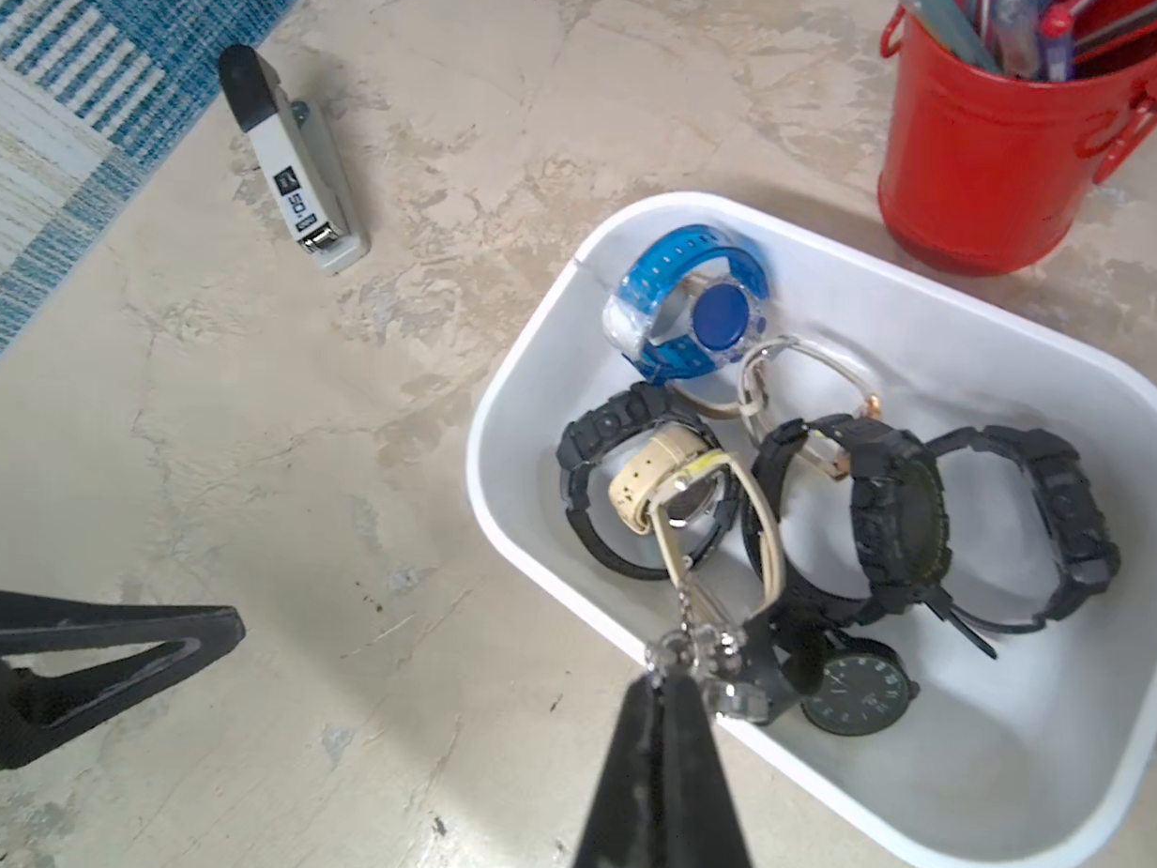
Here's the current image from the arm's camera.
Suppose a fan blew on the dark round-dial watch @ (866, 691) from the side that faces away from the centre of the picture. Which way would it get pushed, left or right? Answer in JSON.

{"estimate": "left"}

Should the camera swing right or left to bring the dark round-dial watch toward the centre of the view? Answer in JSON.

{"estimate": "right"}

